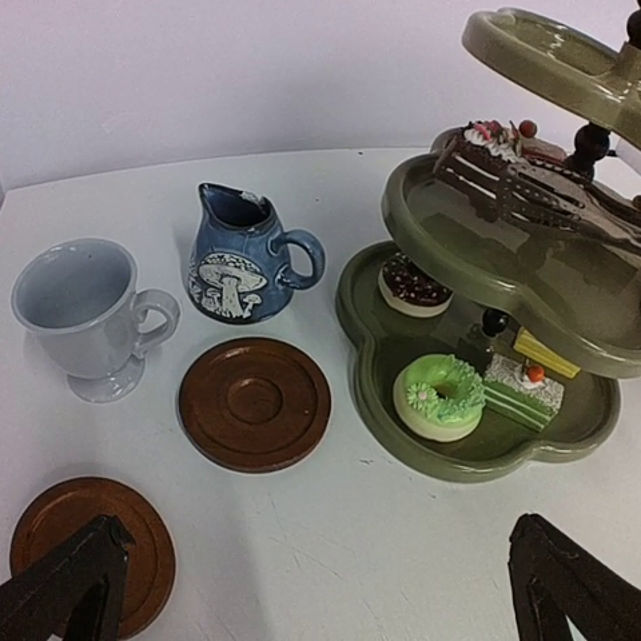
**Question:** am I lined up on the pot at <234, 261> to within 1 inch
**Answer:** No

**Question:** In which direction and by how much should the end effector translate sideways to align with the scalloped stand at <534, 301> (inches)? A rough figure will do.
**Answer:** Right by 5 inches

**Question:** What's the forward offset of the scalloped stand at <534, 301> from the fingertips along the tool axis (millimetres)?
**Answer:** 146 millimetres

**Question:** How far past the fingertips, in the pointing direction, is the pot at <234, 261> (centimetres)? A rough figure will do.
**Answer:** 26 centimetres

